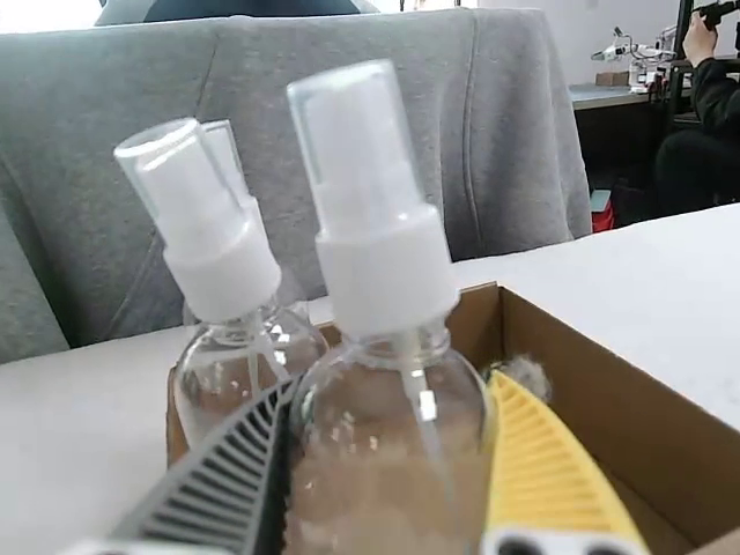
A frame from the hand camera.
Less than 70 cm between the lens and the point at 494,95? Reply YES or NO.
YES

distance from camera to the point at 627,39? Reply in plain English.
The distance between the lens and the point at 627,39 is 253.4 cm.

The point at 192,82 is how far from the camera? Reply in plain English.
Along the camera's viewing axis, the point at 192,82 is 33.5 cm out.

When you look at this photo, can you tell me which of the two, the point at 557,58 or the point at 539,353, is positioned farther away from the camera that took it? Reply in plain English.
Comparing how far the point at 557,58 and the point at 539,353 are from the camera, the farther is the point at 557,58.

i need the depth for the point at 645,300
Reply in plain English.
Looking through the camera, the point at 645,300 is about 33.9 cm away.

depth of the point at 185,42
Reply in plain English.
The point at 185,42 appears at a camera distance of 32.6 cm.

